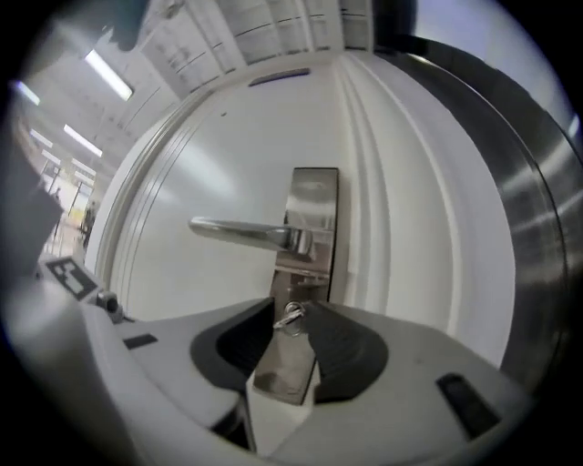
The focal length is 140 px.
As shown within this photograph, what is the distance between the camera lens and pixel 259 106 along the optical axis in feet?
1.060

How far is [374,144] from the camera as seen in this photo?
14.8cm

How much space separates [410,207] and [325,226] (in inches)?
3.70

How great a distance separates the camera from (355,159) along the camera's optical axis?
0.156 m

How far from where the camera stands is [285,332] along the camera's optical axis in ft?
0.427

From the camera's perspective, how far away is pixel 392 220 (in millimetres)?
116

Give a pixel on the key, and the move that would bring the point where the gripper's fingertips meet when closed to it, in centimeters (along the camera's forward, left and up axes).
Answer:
(289, 316), offset (2.8, -0.6, -4.0)

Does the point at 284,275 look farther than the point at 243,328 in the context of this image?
Yes

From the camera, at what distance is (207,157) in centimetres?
28.8

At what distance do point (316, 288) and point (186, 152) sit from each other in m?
0.511

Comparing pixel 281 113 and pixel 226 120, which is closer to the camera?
pixel 281 113

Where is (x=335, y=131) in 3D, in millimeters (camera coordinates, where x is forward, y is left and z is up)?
(217, -85, 186)

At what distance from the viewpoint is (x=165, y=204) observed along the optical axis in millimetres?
273

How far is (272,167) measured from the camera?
22.1cm

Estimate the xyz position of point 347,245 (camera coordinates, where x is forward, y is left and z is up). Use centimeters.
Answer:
(15.2, -6.7, -1.7)

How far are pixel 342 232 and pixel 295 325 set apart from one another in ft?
0.389

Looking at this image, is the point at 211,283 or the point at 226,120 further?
the point at 226,120

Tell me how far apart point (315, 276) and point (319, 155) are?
18.7cm
